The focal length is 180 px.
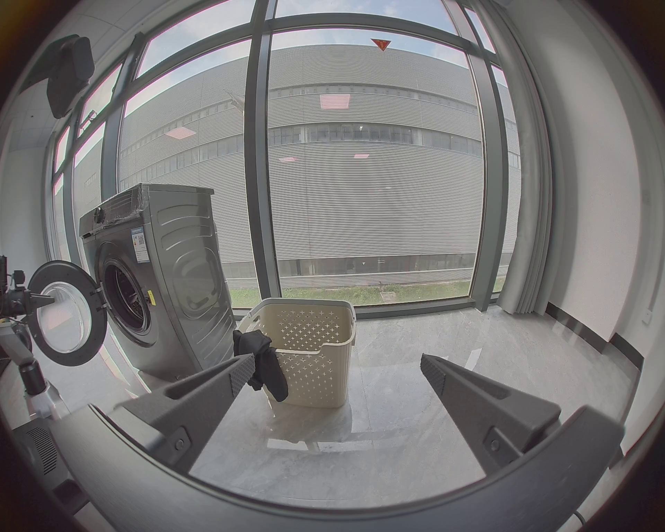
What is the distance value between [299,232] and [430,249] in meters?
0.855

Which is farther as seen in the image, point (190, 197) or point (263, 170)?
point (263, 170)

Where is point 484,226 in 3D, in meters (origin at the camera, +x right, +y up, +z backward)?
(1.055, 0.278, -1.020)

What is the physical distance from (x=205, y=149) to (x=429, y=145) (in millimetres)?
1397

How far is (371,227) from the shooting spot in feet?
3.463

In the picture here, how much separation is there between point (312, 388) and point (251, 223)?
2.643 feet

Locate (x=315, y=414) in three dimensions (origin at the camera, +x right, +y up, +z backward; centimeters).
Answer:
(-6.8, -55.4, -55.3)

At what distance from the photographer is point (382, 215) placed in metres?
1.035

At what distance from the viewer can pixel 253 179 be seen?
2.657 feet

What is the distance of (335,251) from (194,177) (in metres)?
1.046

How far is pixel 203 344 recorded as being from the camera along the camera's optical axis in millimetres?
605

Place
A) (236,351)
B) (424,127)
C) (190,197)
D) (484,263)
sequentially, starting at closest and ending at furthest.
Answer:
(236,351) → (190,197) → (424,127) → (484,263)

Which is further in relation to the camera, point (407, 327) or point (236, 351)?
point (407, 327)

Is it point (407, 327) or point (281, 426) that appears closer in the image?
point (281, 426)

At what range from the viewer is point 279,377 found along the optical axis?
1.556 feet

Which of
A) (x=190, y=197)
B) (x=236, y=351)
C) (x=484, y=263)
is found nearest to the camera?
(x=236, y=351)

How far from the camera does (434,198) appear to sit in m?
1.001

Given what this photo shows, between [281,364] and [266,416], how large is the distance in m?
0.281

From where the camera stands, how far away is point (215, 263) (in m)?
0.758

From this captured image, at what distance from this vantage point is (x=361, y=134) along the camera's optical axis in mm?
884

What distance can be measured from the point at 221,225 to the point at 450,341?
1517 mm

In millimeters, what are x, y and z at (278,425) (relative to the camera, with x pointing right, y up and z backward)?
(-199, -577, -498)

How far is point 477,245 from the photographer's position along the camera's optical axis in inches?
42.67
